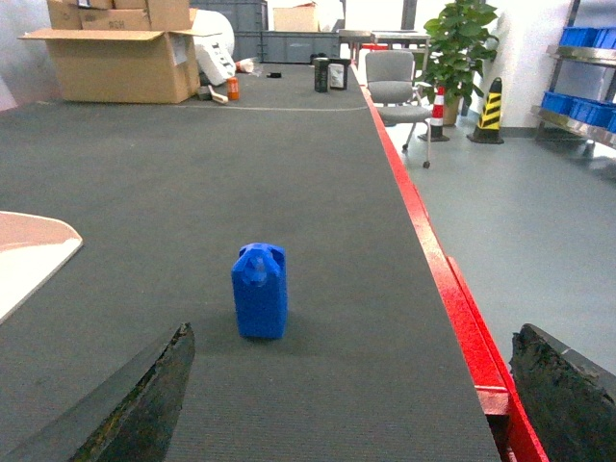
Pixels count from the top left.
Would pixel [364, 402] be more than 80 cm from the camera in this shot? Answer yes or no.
no
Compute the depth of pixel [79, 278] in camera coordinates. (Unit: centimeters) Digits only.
49
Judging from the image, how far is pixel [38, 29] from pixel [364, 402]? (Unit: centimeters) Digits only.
185
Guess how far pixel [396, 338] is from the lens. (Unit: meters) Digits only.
0.40
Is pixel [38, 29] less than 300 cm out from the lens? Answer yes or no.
yes
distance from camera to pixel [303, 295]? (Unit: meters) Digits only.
0.46
